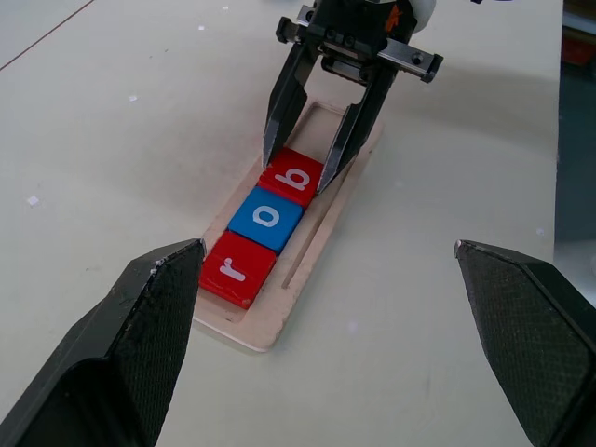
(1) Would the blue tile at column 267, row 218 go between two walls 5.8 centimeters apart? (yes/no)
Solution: Yes.
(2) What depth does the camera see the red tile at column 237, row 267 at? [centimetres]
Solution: 18.3
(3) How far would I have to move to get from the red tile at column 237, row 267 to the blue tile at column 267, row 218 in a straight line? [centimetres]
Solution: 3.2
